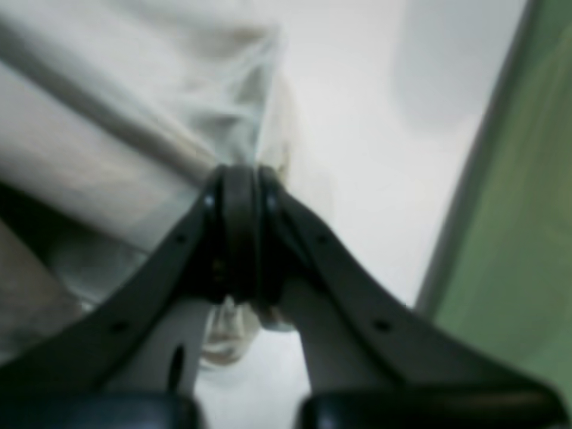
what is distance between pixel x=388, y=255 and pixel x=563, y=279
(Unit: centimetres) 17.1
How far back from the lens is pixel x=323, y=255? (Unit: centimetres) 7.9
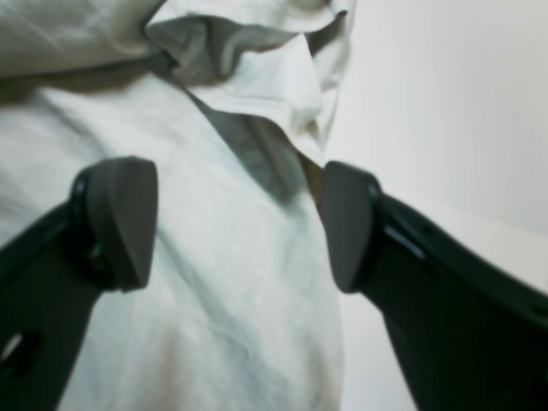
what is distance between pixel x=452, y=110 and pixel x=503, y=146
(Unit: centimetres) 5.5
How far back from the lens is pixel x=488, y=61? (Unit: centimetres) 30.4
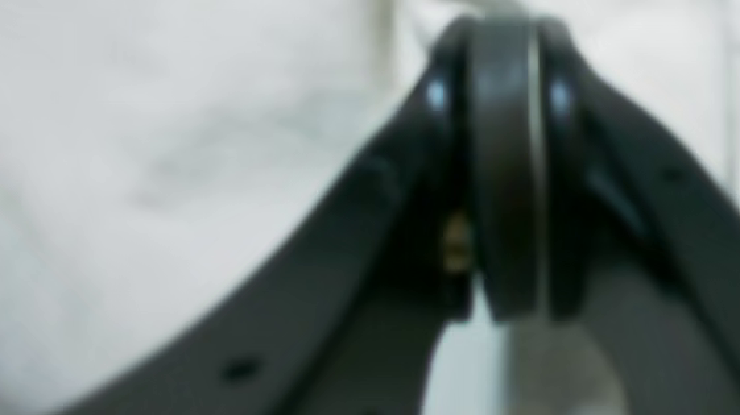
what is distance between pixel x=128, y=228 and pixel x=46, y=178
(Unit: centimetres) 2.7
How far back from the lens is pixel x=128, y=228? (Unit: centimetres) 20.3
